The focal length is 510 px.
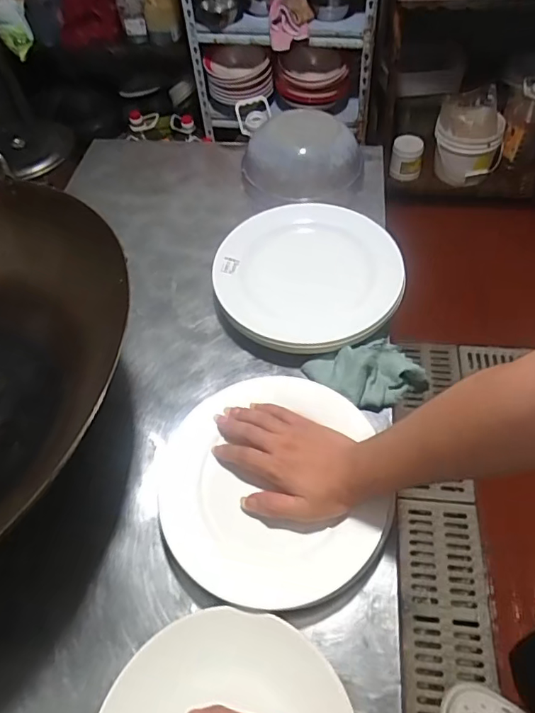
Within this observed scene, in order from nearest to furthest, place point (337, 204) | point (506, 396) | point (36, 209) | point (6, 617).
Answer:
point (506, 396)
point (6, 617)
point (36, 209)
point (337, 204)

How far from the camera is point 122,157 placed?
0.989 metres

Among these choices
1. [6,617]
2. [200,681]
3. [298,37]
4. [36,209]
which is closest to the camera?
[200,681]

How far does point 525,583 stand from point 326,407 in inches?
41.81

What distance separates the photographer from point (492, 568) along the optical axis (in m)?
1.362

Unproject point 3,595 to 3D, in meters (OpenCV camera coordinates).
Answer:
(-0.270, 0.242, 0.569)

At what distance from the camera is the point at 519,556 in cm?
137.5

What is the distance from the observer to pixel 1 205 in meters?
0.687

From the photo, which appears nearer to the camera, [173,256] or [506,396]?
[506,396]

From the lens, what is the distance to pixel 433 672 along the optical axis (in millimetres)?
1226

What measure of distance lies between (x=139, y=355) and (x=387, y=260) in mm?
391

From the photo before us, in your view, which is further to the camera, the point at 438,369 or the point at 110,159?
the point at 438,369

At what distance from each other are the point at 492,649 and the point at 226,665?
3.289 ft

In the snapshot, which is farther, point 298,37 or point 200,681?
point 298,37

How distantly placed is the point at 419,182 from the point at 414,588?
4.715 feet

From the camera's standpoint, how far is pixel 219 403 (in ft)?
2.097

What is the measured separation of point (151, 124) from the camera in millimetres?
2044

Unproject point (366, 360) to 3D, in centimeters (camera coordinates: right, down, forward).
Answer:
(12.8, 0.2, 65.9)

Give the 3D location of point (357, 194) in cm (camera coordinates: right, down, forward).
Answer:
(16.1, -29.2, 88.3)

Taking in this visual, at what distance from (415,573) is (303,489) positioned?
962mm

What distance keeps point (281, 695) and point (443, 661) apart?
91.5cm

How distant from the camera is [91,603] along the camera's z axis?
0.565m

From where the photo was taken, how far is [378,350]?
0.670 m
